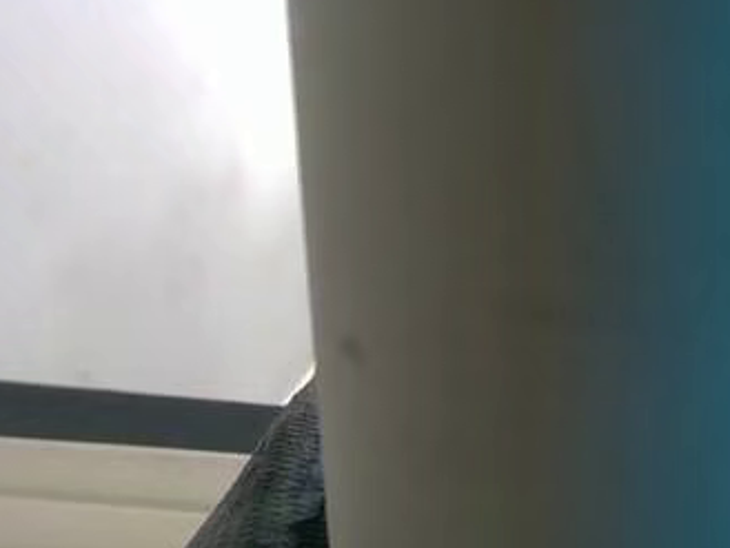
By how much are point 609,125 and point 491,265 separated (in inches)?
0.40

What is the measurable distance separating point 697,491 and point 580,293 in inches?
0.57

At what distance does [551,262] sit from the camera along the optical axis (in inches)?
1.90

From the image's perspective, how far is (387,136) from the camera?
5.1 centimetres

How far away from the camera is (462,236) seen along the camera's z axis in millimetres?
50

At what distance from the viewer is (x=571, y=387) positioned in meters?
0.051

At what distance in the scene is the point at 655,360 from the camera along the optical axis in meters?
0.049

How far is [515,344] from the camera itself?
0.051 metres

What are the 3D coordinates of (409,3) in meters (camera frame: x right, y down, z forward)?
(0.002, -0.014, 0.048)

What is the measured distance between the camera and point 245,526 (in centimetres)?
6.9

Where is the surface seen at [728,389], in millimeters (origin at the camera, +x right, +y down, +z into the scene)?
(21, 7, 49)

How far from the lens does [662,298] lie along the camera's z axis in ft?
0.156

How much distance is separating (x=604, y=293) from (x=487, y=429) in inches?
0.45

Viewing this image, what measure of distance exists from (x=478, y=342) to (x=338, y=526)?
0.017 m

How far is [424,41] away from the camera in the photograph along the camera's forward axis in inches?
1.88

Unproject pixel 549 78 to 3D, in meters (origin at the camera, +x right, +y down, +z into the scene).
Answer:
(0.009, -0.010, 0.045)
